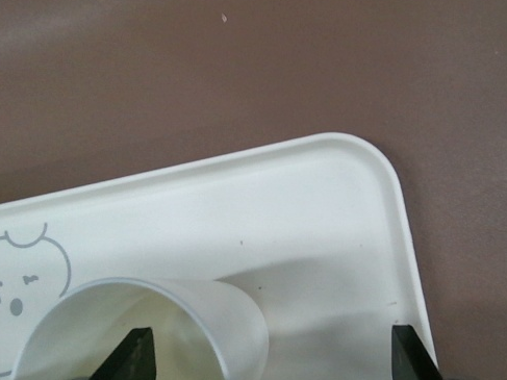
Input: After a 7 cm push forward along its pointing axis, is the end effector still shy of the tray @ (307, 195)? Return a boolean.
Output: False
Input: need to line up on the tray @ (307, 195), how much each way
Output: 1.5 cm right, 5.0 cm up.
